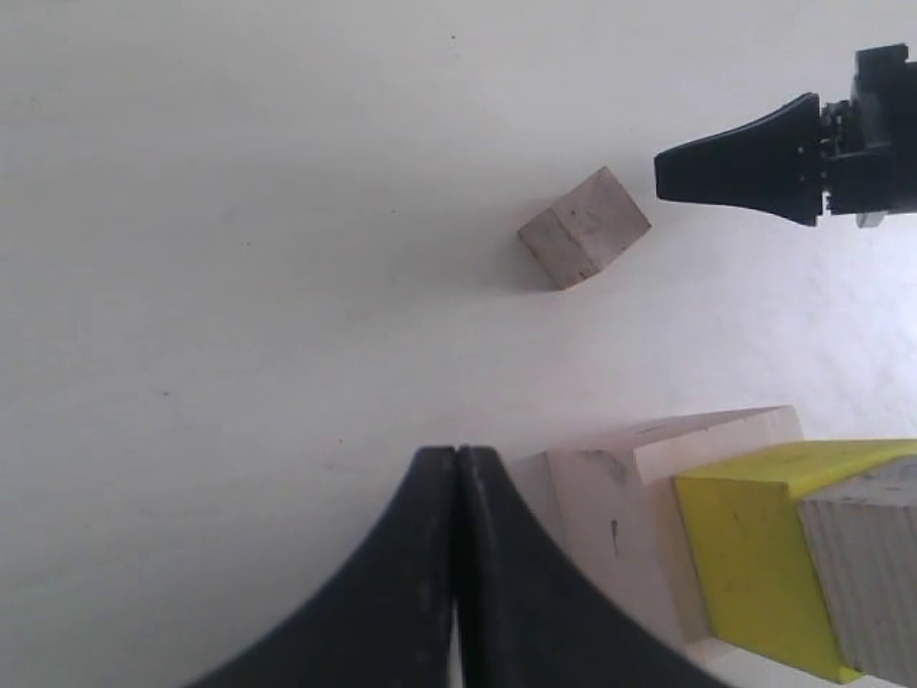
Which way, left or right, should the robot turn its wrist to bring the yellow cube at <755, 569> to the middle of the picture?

Right

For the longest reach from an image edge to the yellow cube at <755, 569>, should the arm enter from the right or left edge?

Left

